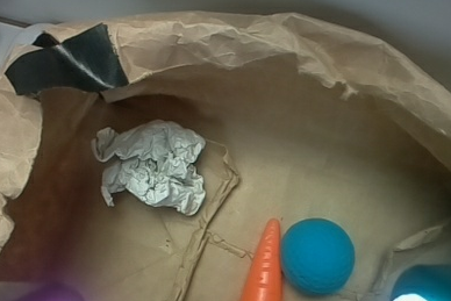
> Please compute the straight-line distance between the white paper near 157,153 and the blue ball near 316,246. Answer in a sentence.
The white paper near 157,153 and the blue ball near 316,246 sit about 97 millimeters from each other.
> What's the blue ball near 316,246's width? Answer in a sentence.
The span of the blue ball near 316,246 from edge to edge is 38 millimeters.
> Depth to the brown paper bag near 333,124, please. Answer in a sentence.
In camera coordinates, the brown paper bag near 333,124 has a depth of 219 millimeters.
